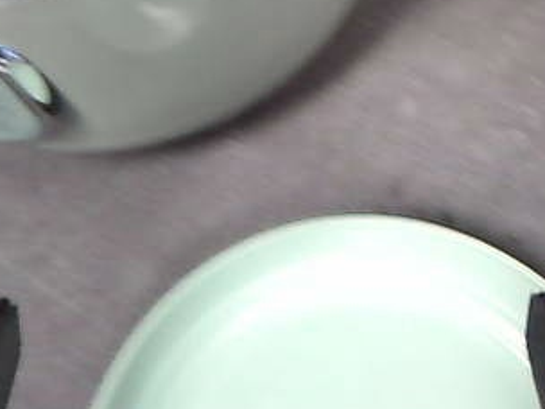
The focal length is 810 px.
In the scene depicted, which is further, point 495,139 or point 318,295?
point 495,139

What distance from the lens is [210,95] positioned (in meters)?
0.318

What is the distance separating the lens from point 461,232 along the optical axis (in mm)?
332

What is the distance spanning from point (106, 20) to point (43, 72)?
0.035 m

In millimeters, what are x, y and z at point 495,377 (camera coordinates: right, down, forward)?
(81, 62, 301)

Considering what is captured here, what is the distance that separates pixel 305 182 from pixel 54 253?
11.5 cm

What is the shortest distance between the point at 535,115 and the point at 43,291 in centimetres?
22.4

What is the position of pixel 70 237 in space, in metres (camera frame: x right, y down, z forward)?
(-0.089, 0.014, 0.362)

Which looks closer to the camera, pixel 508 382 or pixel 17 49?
pixel 17 49

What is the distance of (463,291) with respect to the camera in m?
0.309

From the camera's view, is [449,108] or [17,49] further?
[449,108]

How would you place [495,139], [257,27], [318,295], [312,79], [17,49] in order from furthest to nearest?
[312,79] > [495,139] > [318,295] > [257,27] > [17,49]

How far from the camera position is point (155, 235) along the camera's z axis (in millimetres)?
355

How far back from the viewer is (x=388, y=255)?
0.317 m

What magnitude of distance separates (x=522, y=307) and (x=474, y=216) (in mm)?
47

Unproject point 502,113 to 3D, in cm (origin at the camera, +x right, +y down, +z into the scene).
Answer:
(9.9, -3.9, 34.7)

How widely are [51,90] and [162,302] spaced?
0.336 ft

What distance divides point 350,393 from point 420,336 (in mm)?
34

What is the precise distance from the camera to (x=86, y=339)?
1.128 feet

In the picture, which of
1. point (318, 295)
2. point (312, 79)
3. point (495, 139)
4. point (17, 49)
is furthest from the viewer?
point (312, 79)

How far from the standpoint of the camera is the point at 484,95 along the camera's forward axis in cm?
35.1

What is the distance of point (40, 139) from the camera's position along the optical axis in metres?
0.318

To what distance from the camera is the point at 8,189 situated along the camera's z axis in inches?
14.81
